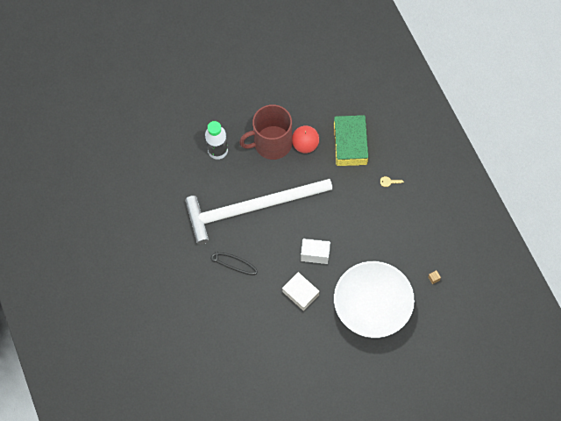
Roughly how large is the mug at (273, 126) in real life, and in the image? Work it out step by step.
Real size ≈ 11.7 cm
Opposite edges: (260, 153), (283, 108)
Apparent size = √((283 − 260)² + (153 − 108)²) = 51 px
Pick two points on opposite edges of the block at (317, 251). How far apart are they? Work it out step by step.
Real size ≈ 5.8 cm
Opposite edges: (301, 250), (327, 252)
Apparent size = √((327 − 301)² + (252 − 250)²) = 26 px
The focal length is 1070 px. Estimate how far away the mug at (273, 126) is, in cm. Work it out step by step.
Depth = focal length × real size ÷ apparent size = 1070 × 11.7 ÷ 51 = 245.5 cm
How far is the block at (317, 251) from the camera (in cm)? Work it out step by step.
Depth = focal length × real size ÷ apparent size = 1070 × 5.8 ÷ 26 = 238.7 cm
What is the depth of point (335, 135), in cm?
248.0
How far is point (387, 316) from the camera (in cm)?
233.2
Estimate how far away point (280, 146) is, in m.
2.439
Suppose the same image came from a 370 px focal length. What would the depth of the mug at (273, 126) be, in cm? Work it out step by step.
Depth = focal length × real size ÷ apparent size = 370 × 11.7 ÷ 51 = 84.9 cm
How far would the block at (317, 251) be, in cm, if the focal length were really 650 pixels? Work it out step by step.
Depth = focal length × real size ÷ apparent size = 650 × 5.8 ÷ 26 = 145.0 cm
